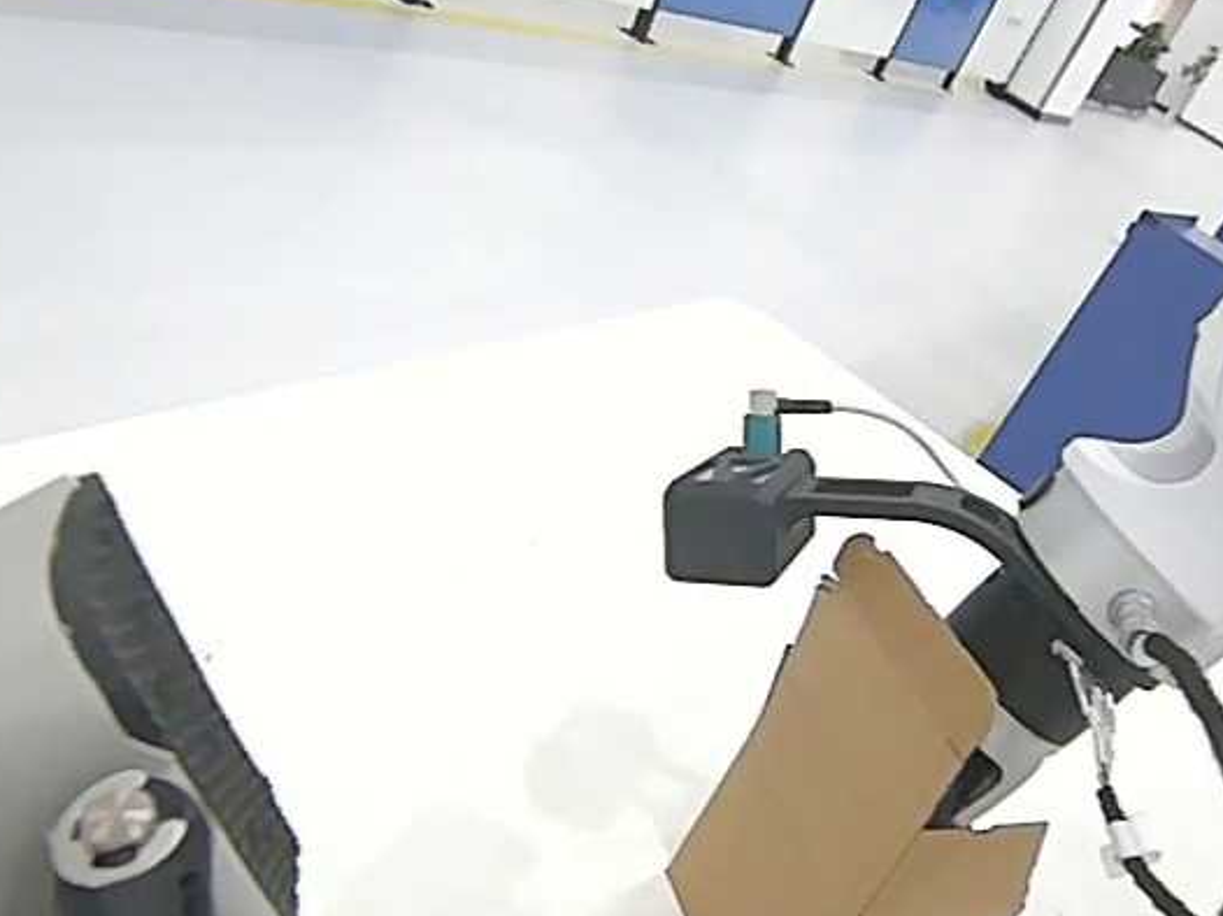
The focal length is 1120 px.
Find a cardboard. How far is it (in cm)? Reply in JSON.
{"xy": [831, 912], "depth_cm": 34.4}
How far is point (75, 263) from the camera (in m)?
1.73
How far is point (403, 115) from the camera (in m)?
2.80
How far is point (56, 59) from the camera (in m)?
2.21
